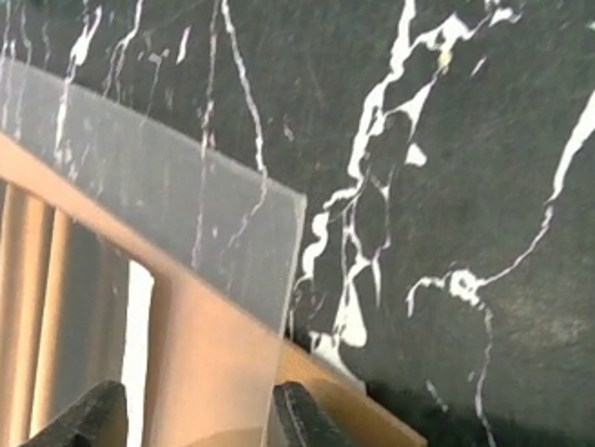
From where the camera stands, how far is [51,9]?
0.275m

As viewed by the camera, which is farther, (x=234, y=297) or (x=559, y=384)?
(x=234, y=297)

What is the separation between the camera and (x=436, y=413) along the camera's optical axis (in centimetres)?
13.4

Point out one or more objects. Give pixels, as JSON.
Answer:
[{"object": "clear sheet", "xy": [135, 169]}]

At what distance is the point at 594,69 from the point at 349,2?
0.185ft

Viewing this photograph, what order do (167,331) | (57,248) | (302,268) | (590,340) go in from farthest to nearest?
(57,248) > (167,331) > (302,268) > (590,340)

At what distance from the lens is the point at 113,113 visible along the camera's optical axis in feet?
0.762

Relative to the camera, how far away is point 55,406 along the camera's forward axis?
239 millimetres

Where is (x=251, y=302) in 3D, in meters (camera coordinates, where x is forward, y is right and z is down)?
(0.173, -0.010, 0.018)

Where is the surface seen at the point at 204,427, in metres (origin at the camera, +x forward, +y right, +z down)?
(0.179, -0.022, 0.048)

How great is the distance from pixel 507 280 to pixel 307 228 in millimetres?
49

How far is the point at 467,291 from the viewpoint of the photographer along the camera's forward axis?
0.431 ft

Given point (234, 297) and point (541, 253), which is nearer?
point (541, 253)

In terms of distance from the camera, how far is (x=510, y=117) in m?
0.129

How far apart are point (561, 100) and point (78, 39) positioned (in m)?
0.177

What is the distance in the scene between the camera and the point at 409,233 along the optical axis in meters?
0.142

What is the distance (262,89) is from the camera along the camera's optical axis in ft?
0.587

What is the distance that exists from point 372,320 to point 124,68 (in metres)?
0.122
